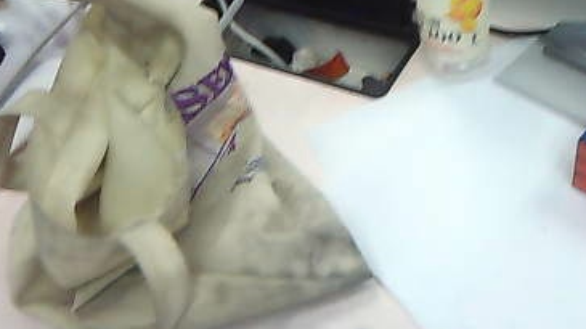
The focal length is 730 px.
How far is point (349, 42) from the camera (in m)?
0.75
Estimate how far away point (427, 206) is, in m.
0.59
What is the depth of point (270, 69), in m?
0.74
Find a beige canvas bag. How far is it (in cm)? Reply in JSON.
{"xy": [159, 117], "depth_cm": 46.8}
